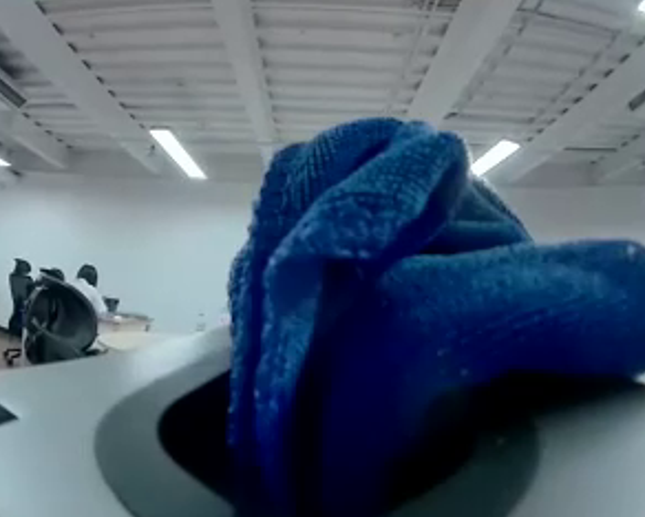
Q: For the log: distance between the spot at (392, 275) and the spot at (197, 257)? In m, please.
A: It's about 3.97 m.
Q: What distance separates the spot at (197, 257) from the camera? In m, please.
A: The camera is 3.78 m from the spot at (197, 257).
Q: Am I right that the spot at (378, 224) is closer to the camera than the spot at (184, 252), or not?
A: yes
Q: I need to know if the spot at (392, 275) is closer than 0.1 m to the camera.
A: yes
